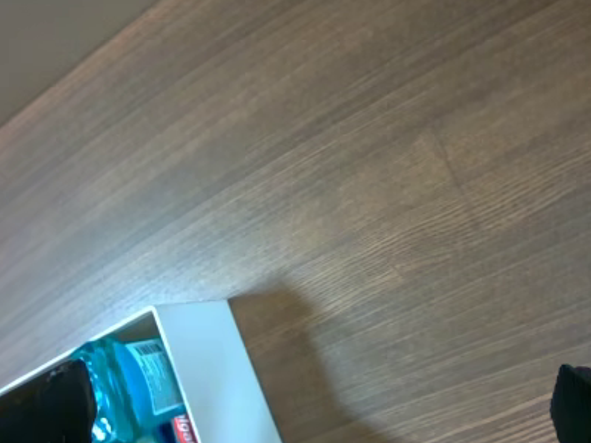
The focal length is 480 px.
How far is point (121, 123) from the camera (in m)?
0.510
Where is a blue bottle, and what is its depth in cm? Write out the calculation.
Location: (138, 395)
Edges: (115, 339), (141, 435)
Apparent span = sqrt((141 - 115)^2 + (435 - 339)^2) = 99 px
Actual span ≈ 7.0 cm
Depth = focal length * actual span / apparent span = 480 * 7.0 / 99 = 33.9 cm
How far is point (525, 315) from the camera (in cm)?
35.7
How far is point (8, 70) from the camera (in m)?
0.509
